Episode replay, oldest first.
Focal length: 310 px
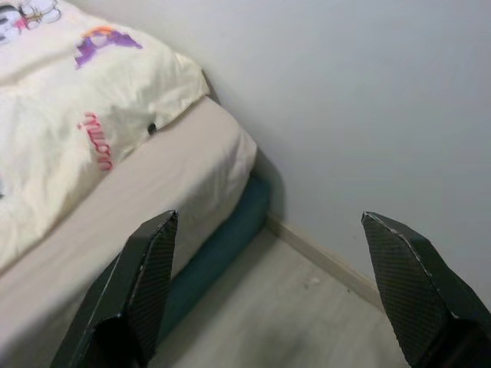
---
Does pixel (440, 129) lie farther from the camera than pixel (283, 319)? no
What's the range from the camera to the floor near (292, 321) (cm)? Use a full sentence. From the viewpoint of this photo, the floor near (292, 321) is 75.7 cm away.
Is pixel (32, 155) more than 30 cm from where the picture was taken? yes
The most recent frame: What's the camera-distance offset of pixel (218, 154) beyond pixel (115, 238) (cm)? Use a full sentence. The additional distance from the camera to pixel (218, 154), beyond pixel (115, 238), is 11.7 cm.
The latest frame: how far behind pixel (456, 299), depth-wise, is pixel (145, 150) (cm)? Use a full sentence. The difference in camera distance, pixel (145, 150) minus pixel (456, 299), is 45.4 cm.
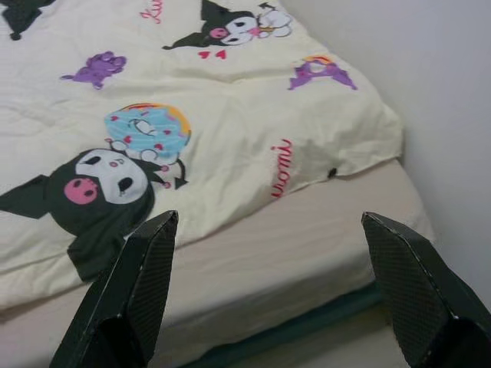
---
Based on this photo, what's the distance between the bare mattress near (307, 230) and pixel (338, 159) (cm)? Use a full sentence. The distance of the bare mattress near (307, 230) from pixel (338, 159) is about 13.6 cm.
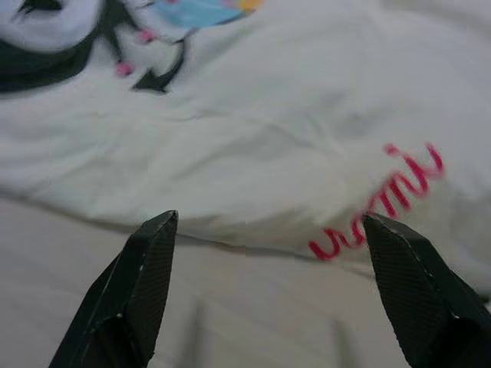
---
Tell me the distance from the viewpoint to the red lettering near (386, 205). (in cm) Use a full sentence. In this image, the depth of the red lettering near (386, 205) is roughly 18.2 cm.
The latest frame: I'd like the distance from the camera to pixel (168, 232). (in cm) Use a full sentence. Measured from the camera, pixel (168, 232) is 9.8 cm away.
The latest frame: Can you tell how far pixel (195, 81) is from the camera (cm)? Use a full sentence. Looking through the camera, pixel (195, 81) is about 19.6 cm away.
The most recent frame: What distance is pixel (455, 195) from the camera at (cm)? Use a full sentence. Pixel (455, 195) appears at a camera distance of 18.3 cm.
